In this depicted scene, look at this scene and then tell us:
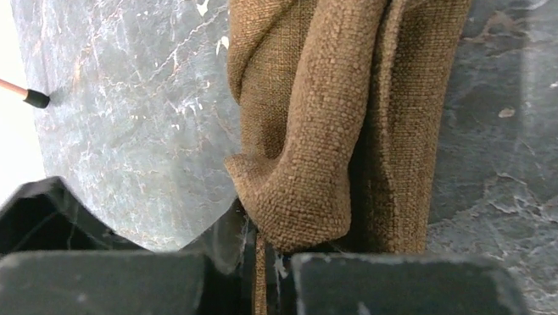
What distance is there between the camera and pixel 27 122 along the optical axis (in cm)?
58.8

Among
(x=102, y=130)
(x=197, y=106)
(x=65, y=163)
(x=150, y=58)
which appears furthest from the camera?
(x=65, y=163)

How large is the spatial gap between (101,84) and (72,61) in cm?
7.8

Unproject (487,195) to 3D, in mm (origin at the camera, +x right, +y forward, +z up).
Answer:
(58, 105, -11)

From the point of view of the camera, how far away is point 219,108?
189 mm

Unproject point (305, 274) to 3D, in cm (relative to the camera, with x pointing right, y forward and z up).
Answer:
(0.2, 3.4, -1.1)

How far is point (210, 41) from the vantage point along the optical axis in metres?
0.183

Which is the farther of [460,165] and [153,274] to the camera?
[460,165]

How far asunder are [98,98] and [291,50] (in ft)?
0.823

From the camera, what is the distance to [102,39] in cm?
28.6

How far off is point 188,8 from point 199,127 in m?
0.065

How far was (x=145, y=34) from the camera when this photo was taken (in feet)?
0.757

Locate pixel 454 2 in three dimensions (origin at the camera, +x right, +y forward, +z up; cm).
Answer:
(4.6, 9.5, 4.0)

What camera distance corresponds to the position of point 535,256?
0.327ft

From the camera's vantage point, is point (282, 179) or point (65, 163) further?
point (65, 163)

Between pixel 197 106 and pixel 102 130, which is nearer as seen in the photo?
pixel 197 106

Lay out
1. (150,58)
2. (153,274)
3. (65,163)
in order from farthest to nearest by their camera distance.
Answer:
(65,163), (150,58), (153,274)

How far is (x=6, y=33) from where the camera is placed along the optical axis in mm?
555

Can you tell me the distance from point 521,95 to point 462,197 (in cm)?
3.3

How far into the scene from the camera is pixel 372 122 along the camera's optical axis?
0.099 m

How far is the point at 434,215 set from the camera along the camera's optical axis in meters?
0.117

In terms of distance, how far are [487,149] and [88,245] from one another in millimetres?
157
